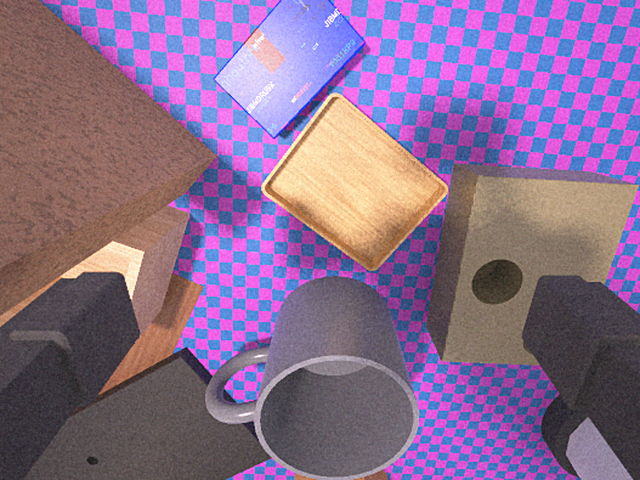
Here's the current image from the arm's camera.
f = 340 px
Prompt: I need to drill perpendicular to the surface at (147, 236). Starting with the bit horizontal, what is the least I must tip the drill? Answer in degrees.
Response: 0 deg

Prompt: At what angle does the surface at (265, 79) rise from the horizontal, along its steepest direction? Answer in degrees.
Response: 0 deg

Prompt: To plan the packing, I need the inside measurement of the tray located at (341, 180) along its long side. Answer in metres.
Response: 0.086 m

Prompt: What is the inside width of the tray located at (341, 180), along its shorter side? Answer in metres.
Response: 0.068 m

